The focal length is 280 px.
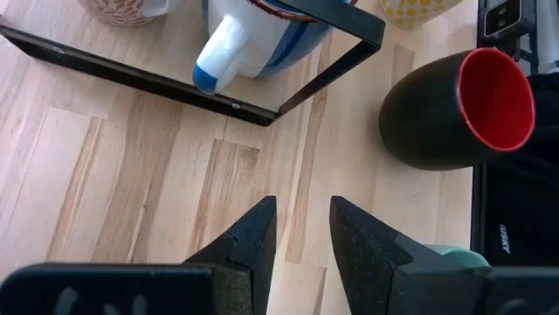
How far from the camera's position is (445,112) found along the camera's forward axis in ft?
0.724

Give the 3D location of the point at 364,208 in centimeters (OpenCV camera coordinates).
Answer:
(8.6, 5.0, 29.1)

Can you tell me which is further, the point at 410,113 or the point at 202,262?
the point at 410,113

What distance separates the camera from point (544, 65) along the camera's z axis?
1.793 meters

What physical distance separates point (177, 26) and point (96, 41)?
0.056m

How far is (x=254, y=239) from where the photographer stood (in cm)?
7.0

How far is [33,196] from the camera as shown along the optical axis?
8.04 inches

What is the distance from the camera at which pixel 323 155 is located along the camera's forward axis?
0.285 m

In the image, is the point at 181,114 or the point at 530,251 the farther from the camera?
the point at 530,251

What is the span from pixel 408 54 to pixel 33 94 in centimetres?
37.5

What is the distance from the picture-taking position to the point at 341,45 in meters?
0.313

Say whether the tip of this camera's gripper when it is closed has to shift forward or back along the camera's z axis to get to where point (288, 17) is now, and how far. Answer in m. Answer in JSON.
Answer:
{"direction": "forward", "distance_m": 0.020}

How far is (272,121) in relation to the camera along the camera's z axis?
250 millimetres

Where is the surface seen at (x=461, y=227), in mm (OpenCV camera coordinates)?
(210, 79, 328)

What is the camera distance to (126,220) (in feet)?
0.726

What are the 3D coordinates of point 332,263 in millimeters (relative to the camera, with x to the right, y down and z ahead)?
(49, 99, 271)

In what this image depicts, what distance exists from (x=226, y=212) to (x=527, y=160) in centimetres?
78.7

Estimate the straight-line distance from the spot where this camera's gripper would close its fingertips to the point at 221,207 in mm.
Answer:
152

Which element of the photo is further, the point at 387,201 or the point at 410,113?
the point at 387,201

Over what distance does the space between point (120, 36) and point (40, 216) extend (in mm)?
143

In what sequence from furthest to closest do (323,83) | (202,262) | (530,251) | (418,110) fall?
(530,251), (418,110), (323,83), (202,262)

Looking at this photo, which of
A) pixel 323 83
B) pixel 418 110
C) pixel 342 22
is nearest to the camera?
pixel 342 22

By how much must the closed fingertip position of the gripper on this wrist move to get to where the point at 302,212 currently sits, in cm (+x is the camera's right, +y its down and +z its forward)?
(1.0, 3.0, 15.9)

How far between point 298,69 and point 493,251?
713 mm

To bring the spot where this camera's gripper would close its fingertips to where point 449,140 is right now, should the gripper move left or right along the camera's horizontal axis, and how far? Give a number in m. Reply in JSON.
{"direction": "right", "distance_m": 0.126}

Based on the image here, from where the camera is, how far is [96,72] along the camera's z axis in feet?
0.725

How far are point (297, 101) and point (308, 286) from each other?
17.1 cm
